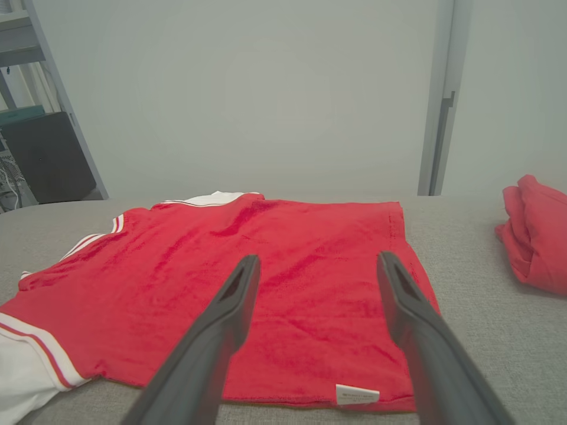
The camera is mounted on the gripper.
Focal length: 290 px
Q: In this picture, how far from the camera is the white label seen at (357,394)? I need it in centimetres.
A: Approx. 17.5 centimeters.
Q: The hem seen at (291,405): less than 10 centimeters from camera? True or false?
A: False.
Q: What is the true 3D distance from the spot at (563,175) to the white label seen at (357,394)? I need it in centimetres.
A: Approx. 84.4 centimeters.
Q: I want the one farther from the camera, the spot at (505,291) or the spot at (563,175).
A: The spot at (563,175).
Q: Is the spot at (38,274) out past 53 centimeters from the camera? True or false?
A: False.
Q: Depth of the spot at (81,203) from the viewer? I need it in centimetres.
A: Approx. 59.2 centimeters.
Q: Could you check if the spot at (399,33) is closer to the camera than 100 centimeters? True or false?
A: True.
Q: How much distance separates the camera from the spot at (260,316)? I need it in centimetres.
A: Approx. 25.3 centimeters.
